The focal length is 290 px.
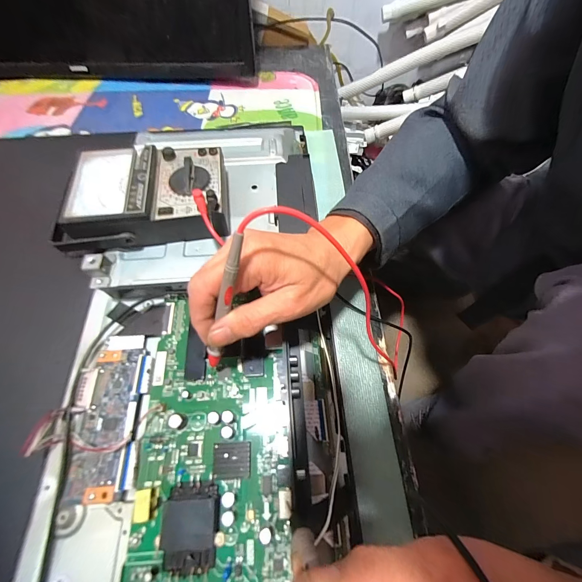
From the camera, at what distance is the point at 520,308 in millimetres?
403

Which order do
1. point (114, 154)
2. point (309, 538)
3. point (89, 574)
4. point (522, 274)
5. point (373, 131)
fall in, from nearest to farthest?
point (309, 538)
point (89, 574)
point (114, 154)
point (522, 274)
point (373, 131)

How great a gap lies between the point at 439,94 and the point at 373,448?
81.7 centimetres

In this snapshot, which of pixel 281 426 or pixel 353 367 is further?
pixel 353 367

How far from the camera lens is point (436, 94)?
0.705 metres

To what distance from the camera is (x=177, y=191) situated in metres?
0.318

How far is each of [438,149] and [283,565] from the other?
362mm

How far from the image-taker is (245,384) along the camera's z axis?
257mm

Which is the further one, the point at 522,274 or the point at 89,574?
the point at 522,274

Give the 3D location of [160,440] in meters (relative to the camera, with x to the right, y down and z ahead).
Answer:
(-0.108, 0.124, 0.239)

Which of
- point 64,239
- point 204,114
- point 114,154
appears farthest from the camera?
point 204,114

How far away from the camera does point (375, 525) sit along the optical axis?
249 millimetres

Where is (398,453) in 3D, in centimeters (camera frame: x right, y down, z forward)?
(10.4, 15.8, 28.0)

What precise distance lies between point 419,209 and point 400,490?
25.9 centimetres

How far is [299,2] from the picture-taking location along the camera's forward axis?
670 mm

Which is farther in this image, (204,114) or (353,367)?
(204,114)

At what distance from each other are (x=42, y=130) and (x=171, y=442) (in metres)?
0.566

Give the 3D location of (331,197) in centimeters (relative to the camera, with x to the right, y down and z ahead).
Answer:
(5.9, -13.7, 41.9)

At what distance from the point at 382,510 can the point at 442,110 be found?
0.375m

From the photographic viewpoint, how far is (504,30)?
224mm

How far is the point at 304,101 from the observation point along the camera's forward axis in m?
0.521

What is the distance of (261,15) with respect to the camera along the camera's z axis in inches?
23.78

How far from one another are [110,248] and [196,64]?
0.420m
